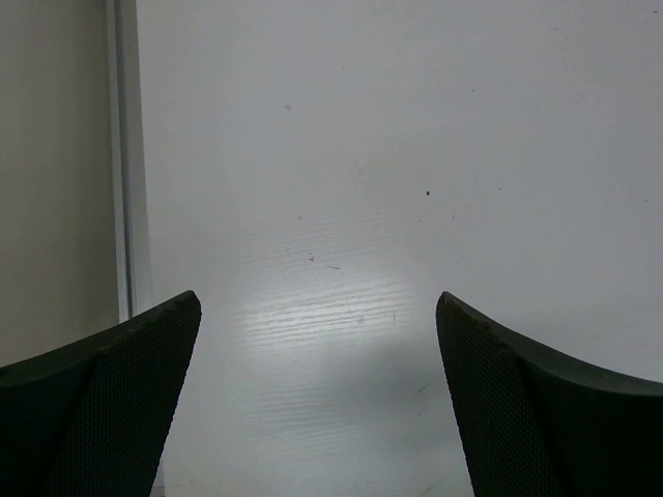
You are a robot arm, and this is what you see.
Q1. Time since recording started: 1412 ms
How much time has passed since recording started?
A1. 1412 ms have passed since recording started.

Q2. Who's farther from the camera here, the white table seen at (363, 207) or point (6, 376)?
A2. the white table seen at (363, 207)

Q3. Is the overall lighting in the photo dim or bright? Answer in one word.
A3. Dim

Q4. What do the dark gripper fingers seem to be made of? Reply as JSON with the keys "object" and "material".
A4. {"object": "gripper fingers", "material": "plastic or rubber"}

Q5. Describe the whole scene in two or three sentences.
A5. A pale, nearly bare surface with small dark specks and scuff marks fills most of the view. Two dark, textured gripper fingers reach in from the lower left and lower right corners. A narrow strip runs down the left side, with a duller greyish area beyond it.

